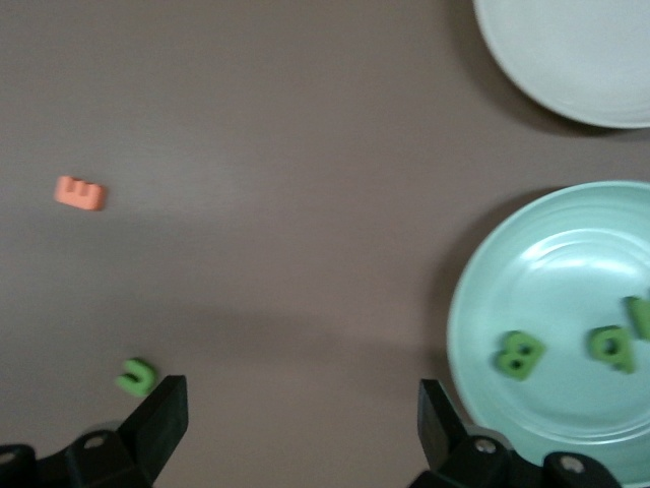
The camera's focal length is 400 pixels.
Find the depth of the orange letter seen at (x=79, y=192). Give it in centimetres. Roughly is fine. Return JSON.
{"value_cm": 30}

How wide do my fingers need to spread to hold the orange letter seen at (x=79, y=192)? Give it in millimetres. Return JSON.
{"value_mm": 22}

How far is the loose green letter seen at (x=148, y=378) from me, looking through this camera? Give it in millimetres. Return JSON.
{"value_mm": 298}

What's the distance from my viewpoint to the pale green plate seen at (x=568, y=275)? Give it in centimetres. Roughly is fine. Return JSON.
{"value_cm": 27}

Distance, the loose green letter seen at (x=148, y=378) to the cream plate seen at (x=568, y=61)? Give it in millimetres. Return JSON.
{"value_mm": 376}

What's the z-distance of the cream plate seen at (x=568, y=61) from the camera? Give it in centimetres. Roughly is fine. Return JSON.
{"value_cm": 26}

